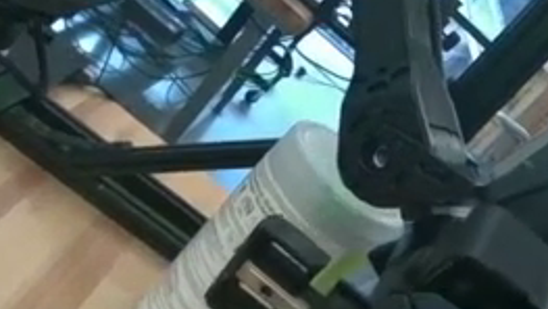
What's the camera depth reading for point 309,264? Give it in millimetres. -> Approximately 289mm
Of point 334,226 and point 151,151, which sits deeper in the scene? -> Point 151,151
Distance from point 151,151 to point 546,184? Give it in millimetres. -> Approximately 380mm
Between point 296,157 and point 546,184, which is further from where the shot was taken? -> Point 296,157
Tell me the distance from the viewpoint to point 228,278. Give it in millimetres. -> Approximately 304mm
